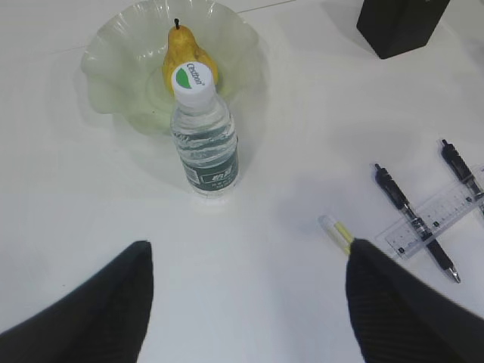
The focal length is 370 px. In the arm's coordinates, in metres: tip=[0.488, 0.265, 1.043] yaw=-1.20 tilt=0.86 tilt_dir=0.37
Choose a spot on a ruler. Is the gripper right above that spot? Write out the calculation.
Ruler: at (451, 204)
Spot straight below the gripper: (245, 335)
Error right in the image ≈ 0.223 m
Error up in the image ≈ 0.132 m
Image right, in the arm's axes = (cos(yaw), sin(yaw)) = (cos(-1.20), sin(-1.20)) = (0.362, -0.932)
Image up, in the arm's axes = (-sin(yaw), cos(yaw)) = (0.932, 0.362)
Move = error right × image right + error up × image up = 0.223 × (0.362, -0.932) + 0.132 × (0.932, 0.362) = (0.204, -0.160) m
Target = tip + move = (0.488, 0.265) + (0.204, -0.160) = (0.692, 0.105) m
Length of the move = √(0.204² + (-0.160)²) = 0.259 m
Lined up (within 0.02 m)? 0.259 ≥ 0.02, so no
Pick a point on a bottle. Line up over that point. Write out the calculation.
Bottle: at (204, 134)
Spot straight below the gripper: (245, 335)
Error right in the image ≈ -0.036 m
Error up in the image ≈ 0.145 m
Image right, in the arm's axes = (cos(yaw), sin(yaw)) = (cos(-1.20), sin(-1.20)) = (0.362, -0.932)
Image up, in the arm's axes = (-sin(yaw), cos(yaw)) = (0.932, 0.362)
Move = error right × image right + error up × image up = -0.036 × (0.362, -0.932) + 0.145 × (0.932, 0.362) = (0.122, 0.086) m
Target = tip + move = (0.488, 0.265) + (0.122, 0.086) = (0.610, 0.351) m
Length of the move = √(0.122² + 0.086²) = 0.149 m
Already lined up (within 0.02 m)? 0.149 ≥ 0.02, so no
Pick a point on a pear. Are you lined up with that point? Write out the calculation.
Pear: at (184, 49)
Spot straight below the gripper: (245, 335)
Error right in the image ≈ -0.072 m
Error up in the image ≈ 0.294 m
Image right, in the arm's axes = (cos(yaw), sin(yaw)) = (cos(-1.20), sin(-1.20)) = (0.362, -0.932)
Image up, in the arm's axes = (-sin(yaw), cos(yaw)) = (0.932, 0.362)
Move = error right × image right + error up × image up = -0.072 × (0.362, -0.932) + 0.294 × (0.932, 0.362) = (0.248, 0.174) m
Target = tip + move = (0.488, 0.265) + (0.248, 0.174) = (0.736, 0.439) m
Length of the move = √(0.248² + 0.174²) = 0.303 m
Lined up (within 0.02 m)? 0.303 ≥ 0.02, so no
